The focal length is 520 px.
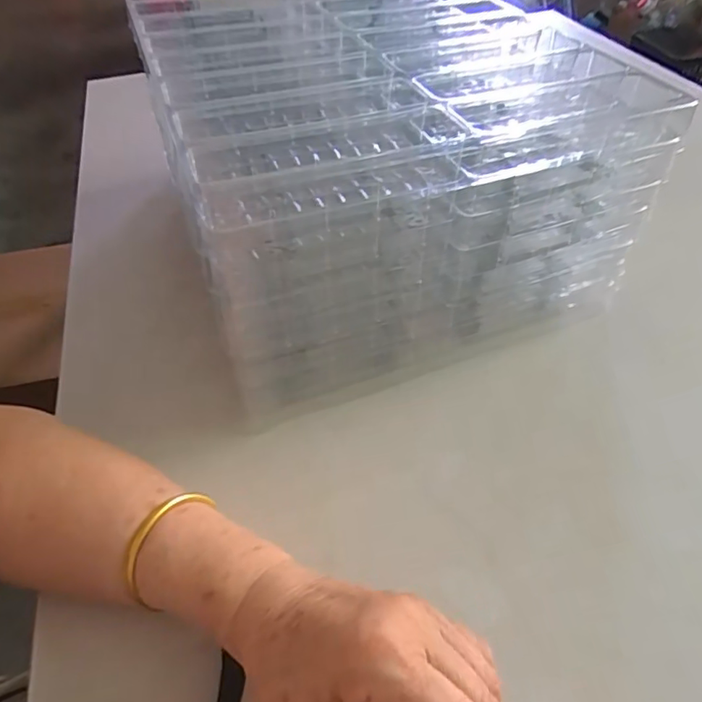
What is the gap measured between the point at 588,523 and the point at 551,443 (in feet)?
0.191

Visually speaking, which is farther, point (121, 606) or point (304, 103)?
point (304, 103)

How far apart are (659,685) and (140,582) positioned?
29.1cm

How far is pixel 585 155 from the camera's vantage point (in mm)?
350

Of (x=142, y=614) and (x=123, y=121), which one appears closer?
(x=142, y=614)

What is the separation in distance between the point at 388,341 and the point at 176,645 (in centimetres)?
24.1

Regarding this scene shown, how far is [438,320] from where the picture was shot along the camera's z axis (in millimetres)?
406

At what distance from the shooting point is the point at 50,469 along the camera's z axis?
0.317 metres

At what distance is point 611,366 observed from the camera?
0.425m

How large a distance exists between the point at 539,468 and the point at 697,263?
276 millimetres

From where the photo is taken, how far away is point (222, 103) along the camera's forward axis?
55.1cm

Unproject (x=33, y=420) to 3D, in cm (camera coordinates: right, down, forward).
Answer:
(-20.7, 4.5, 34.8)

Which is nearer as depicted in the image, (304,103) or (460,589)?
(460,589)

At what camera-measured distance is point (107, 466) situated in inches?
12.89

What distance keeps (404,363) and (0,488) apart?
28.4 cm

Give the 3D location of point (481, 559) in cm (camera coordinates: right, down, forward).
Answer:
(8.4, 13.2, 34.2)

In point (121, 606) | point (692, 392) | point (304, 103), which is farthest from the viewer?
point (304, 103)

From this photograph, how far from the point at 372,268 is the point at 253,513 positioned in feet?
0.616

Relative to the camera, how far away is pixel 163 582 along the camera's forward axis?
0.290 meters

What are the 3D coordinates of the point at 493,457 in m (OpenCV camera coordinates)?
(0.103, 0.076, 0.380)

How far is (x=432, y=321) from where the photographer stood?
0.405m

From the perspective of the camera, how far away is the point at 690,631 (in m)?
0.310

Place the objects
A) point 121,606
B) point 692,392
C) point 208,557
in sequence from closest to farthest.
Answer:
1. point 208,557
2. point 121,606
3. point 692,392
